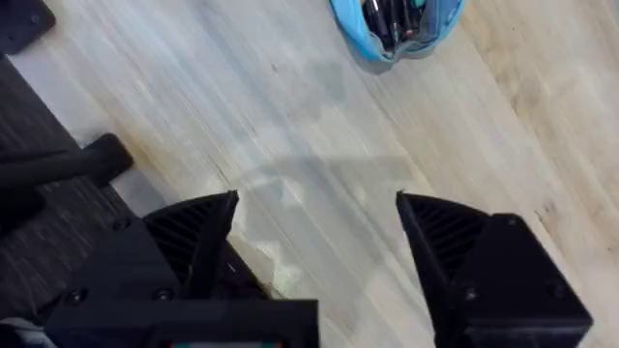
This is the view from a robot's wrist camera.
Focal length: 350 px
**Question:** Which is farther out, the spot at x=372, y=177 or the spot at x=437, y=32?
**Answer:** spot at x=372, y=177

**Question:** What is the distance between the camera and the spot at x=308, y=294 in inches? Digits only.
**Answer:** 17.7

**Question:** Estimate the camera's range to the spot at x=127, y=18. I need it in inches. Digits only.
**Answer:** 15.7

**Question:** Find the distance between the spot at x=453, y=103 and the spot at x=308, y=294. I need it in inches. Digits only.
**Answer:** 11.7

